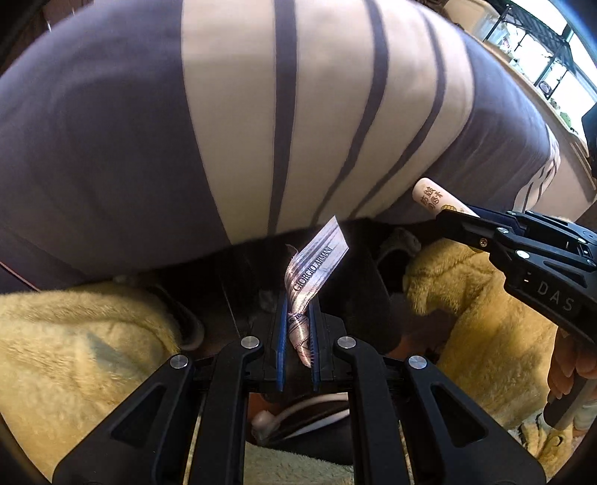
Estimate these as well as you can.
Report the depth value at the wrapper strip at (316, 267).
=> 0.115 m
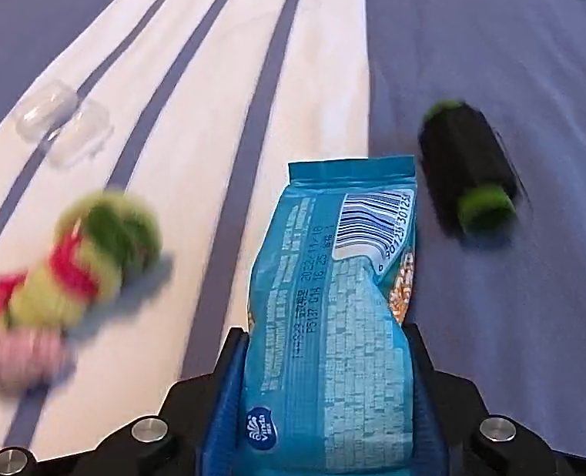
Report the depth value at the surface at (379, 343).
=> 0.097 m
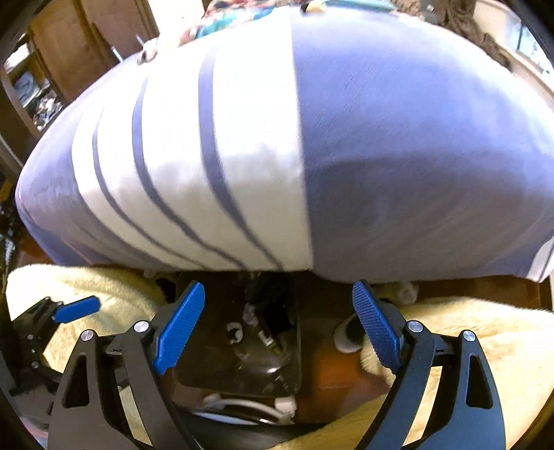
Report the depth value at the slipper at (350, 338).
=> 0.407 m
